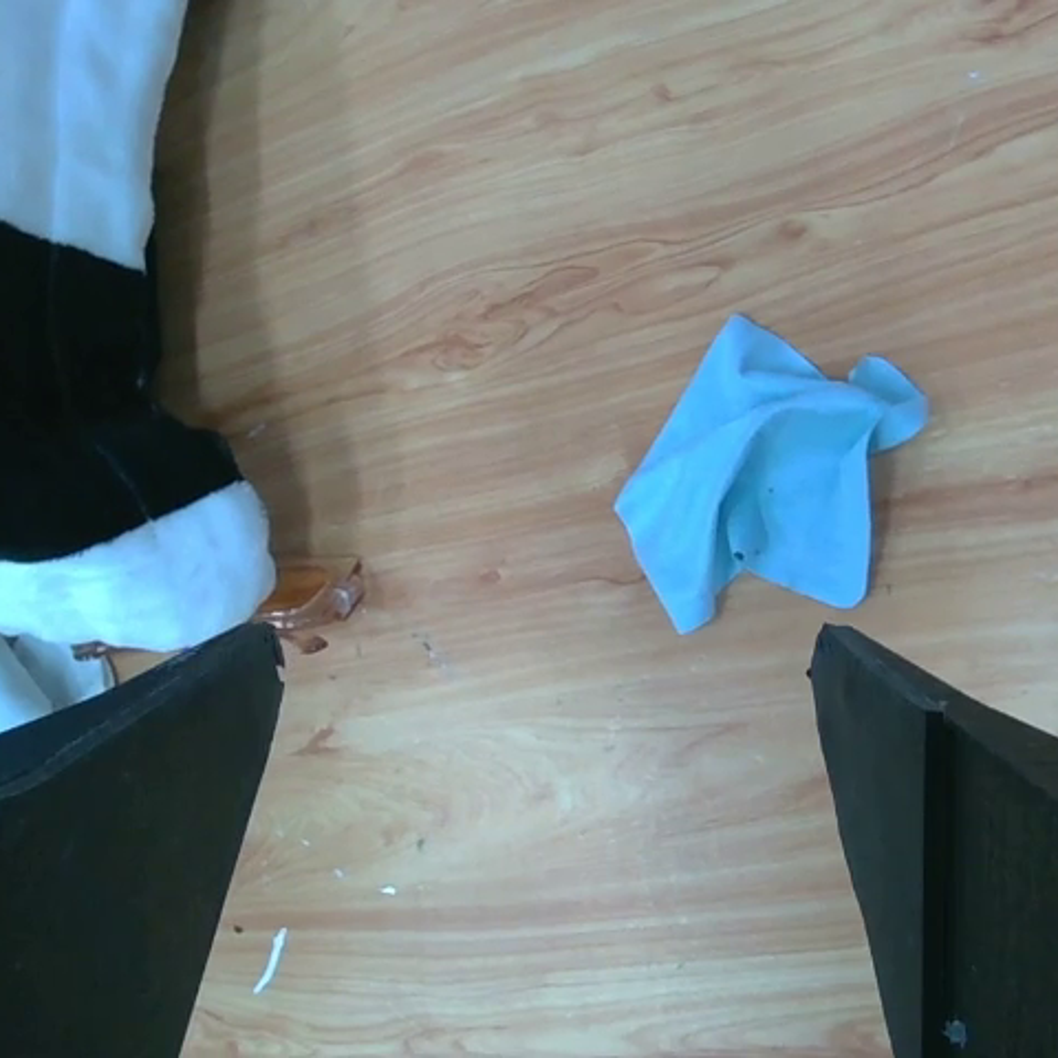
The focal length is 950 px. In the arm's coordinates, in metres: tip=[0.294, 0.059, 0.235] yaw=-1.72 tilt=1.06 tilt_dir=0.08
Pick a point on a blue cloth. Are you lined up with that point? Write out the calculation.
Blue cloth: at (768, 474)
Where the gripper would land if lowered vertically: (783, 657)
Offset right in the picture ≈ -0.001 m
Offset up in the picture ≈ 0.066 m
Picture right, in the arm's axes = (cos(yaw), sin(yaw)) = (cos(-1.72), sin(-1.72)) = (-0.149, -0.989)
Picture up, in the arm's axes = (-sin(yaw), cos(yaw)) = (0.989, -0.149)
Move = offset right × picture right + offset up × picture up = -0.001 × (-0.149, -0.989) + 0.066 × (0.989, -0.149) = (0.065, -0.009) m
New position = tip + move = (0.294, 0.059) + (0.065, -0.009) = (0.359, 0.050) m
Length of the move = √(0.065² + (-0.009)²) = 0.066 m
Lined up (within 0.02 m)? 0.066 ≥ 0.02, so no
